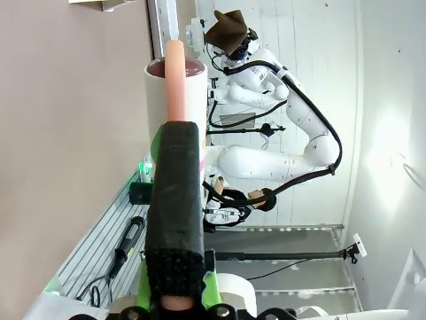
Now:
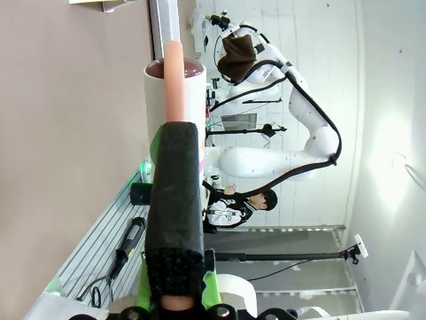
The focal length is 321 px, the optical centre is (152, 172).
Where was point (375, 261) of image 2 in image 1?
[373, 260]
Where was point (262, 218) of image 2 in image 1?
[261, 218]
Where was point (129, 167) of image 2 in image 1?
[129, 166]
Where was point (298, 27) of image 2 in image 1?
[296, 27]
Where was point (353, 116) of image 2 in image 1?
[352, 116]
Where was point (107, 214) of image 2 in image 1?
[106, 213]
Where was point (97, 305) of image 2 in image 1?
[96, 304]
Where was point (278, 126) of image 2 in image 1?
[277, 125]
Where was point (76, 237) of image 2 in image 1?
[76, 236]
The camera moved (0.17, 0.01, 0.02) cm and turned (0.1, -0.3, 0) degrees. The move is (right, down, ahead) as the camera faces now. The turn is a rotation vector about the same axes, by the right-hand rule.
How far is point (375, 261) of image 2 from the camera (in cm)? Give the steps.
Match in image 1: (373, 260)
Lens distortion: too large to triangulate
Depth ≈ 280.9 cm
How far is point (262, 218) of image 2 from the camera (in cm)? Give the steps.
Match in image 1: (261, 218)
Lens distortion: too large to triangulate
Depth ≈ 424.7 cm
